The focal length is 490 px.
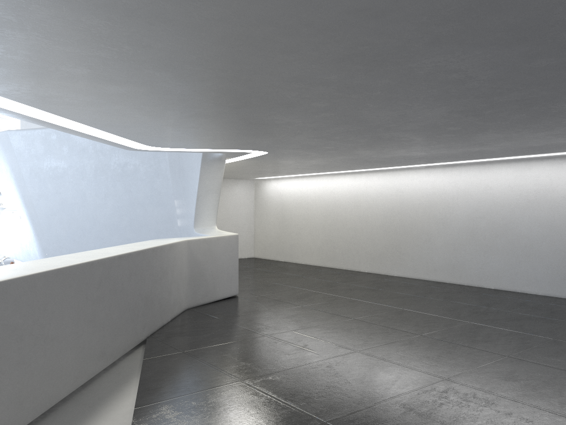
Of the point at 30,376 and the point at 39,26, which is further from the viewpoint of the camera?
the point at 30,376

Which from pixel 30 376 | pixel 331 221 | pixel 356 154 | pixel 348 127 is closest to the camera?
pixel 30 376

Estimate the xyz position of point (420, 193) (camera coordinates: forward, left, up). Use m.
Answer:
(16.88, -4.75, 0.64)

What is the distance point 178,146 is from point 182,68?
236 inches

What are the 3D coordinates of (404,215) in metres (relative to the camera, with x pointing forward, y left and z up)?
(17.41, -4.31, -0.11)

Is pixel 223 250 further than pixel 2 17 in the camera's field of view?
Yes

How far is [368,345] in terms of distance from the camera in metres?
8.68

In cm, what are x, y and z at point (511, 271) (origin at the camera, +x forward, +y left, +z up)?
(1449, -674, -176)

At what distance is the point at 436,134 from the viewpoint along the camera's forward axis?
9.68 m

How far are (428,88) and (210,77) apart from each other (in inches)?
109

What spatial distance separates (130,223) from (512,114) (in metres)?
14.1

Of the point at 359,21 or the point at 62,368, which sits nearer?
the point at 359,21

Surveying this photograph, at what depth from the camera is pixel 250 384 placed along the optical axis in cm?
675

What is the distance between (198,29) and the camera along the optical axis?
3943mm

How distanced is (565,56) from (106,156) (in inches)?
660

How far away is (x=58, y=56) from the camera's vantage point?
4.52 m

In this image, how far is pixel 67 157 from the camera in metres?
19.6

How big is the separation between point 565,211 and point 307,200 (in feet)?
34.2

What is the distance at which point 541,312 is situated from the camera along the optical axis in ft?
37.8

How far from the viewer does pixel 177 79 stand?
5386mm

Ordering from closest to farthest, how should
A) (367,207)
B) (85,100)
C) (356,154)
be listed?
(85,100) → (356,154) → (367,207)

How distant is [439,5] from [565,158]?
38.3ft

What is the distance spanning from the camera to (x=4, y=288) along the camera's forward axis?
16.7 ft
